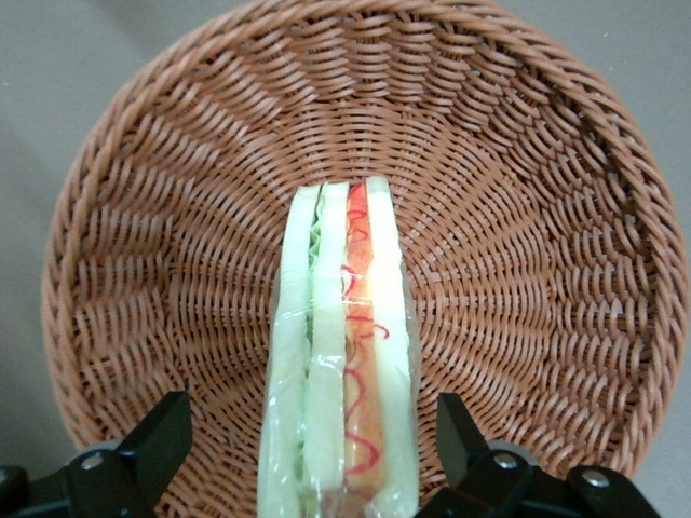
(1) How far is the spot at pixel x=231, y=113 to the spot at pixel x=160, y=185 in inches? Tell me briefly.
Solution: About 2.0 in apart.
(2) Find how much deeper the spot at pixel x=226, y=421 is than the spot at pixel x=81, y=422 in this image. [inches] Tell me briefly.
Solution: Approximately 1.7 in.
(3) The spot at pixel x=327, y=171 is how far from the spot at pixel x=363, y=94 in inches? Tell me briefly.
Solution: Straight line: 1.8 in.
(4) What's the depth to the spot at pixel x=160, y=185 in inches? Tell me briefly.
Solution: It's 8.3 in away.
